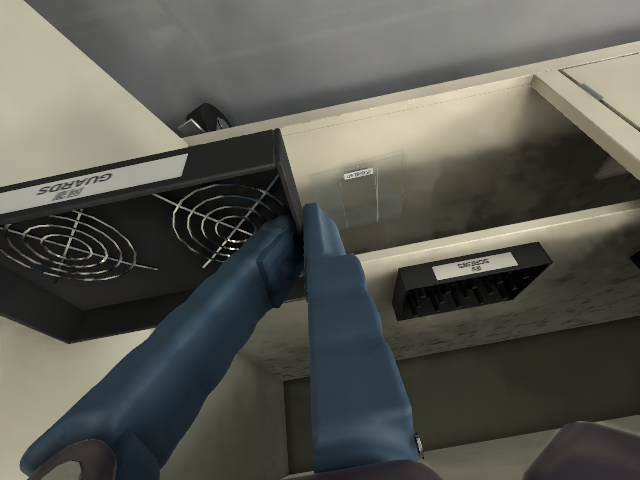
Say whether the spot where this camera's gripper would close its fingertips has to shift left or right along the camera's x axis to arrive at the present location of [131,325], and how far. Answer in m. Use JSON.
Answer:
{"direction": "left", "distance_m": 0.136}

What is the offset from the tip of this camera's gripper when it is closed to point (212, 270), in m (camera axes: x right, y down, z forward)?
(-0.073, 0.031, 0.023)

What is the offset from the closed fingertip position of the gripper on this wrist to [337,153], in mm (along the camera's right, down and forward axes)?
(43, -162, 366)

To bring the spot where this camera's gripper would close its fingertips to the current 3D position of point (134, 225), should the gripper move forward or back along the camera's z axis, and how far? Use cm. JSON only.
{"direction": "back", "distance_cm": 2.1}

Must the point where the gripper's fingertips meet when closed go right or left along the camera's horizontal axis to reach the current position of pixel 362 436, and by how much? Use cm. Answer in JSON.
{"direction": "right", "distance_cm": 1.7}

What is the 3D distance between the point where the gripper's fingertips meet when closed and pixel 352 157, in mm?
417

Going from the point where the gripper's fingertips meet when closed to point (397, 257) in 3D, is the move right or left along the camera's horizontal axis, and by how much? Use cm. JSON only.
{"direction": "right", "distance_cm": 11.2}

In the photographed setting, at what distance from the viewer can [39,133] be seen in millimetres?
280

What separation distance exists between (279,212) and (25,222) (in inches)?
5.59

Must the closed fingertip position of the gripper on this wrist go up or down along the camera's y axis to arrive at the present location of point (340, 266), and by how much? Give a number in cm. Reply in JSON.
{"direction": "down", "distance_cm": 1.8}

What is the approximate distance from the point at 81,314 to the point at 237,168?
0.701 ft

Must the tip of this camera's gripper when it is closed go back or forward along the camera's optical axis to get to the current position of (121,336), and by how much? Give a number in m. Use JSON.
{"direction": "forward", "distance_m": 0.082}

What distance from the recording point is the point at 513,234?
14.82 inches

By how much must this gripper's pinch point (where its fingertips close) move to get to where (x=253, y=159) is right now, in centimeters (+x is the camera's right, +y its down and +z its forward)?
(-2.1, -2.8, -6.8)

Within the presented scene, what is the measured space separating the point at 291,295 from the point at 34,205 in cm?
14.8

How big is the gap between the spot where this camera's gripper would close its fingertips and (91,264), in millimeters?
149

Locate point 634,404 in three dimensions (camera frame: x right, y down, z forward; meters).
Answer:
(0.875, 0.458, 0.795)

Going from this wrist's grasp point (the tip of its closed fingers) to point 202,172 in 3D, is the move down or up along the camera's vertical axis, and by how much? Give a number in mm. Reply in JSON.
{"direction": "up", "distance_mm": 22}

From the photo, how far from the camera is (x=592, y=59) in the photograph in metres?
0.481

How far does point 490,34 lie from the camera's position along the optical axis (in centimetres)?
59.0
